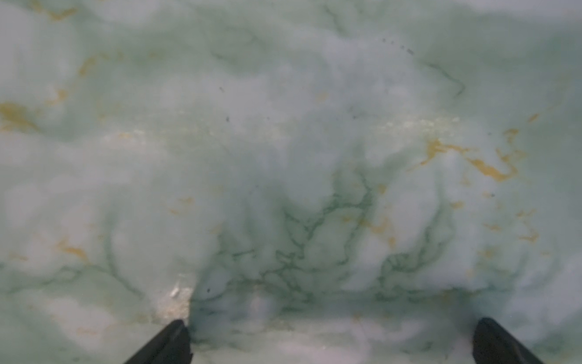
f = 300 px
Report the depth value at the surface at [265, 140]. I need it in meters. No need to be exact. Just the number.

0.09

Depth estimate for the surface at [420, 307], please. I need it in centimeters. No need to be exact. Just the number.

9

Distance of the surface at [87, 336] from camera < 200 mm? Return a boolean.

true

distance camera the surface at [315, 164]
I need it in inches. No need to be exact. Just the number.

3

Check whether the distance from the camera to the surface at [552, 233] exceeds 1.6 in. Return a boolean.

true

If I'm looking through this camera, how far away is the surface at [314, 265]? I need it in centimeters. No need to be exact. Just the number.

10

